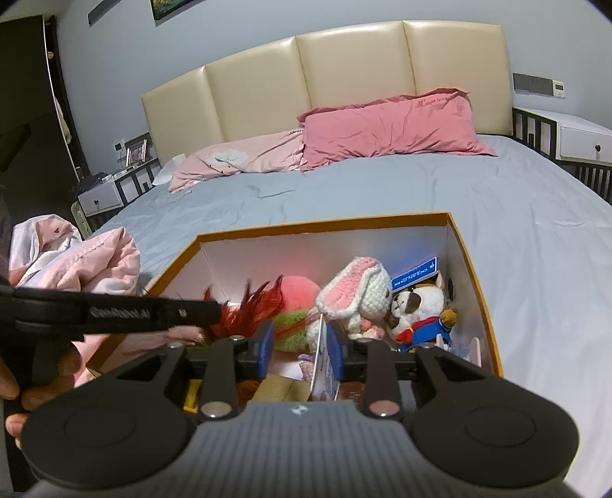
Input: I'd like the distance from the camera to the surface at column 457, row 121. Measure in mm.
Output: About 843 millimetres
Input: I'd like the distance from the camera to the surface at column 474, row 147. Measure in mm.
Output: About 776 millimetres
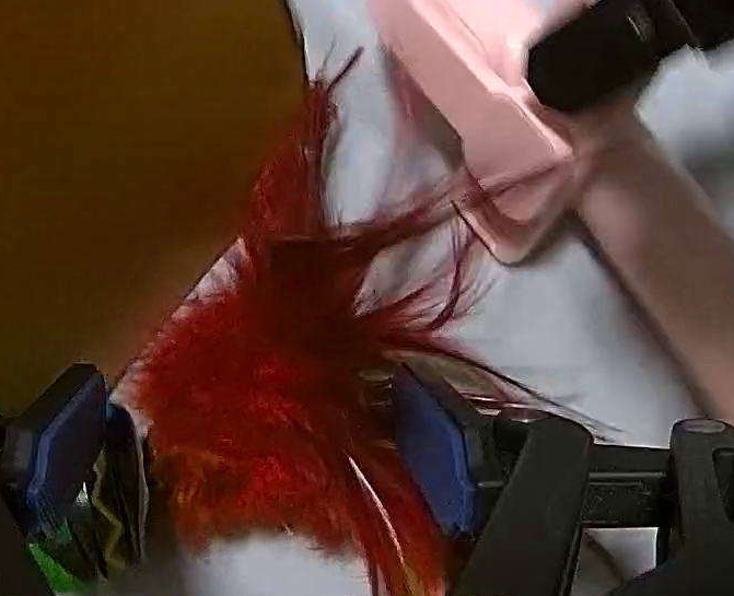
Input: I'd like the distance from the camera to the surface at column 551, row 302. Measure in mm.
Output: About 197 millimetres
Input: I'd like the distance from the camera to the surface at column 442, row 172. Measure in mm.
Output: About 218 millimetres
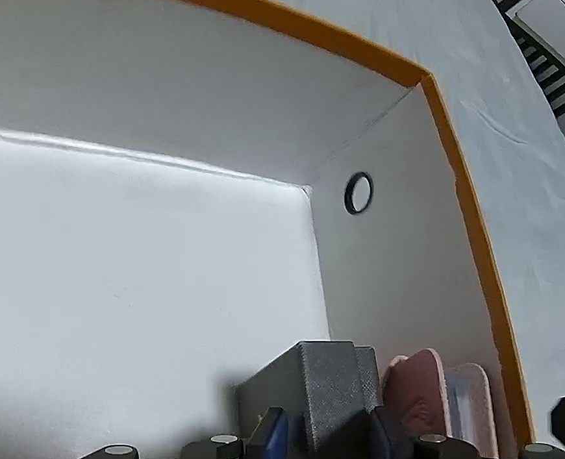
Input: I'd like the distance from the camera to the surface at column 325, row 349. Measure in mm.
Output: About 148 millimetres
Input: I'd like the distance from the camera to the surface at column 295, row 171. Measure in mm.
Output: About 290 millimetres
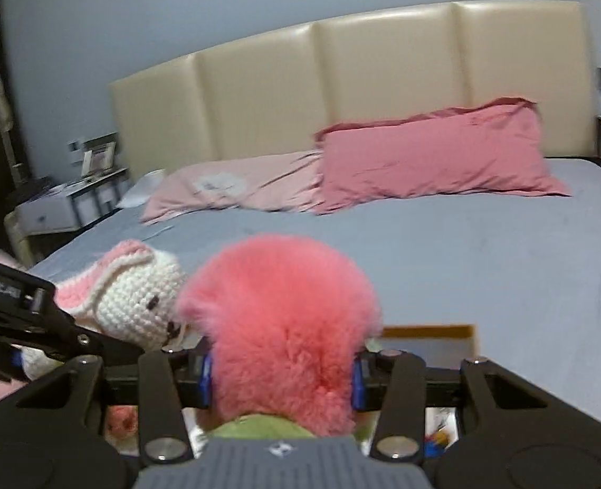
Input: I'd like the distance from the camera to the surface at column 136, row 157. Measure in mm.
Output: About 1547 millimetres
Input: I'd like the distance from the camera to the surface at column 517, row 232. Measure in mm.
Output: About 704 millimetres
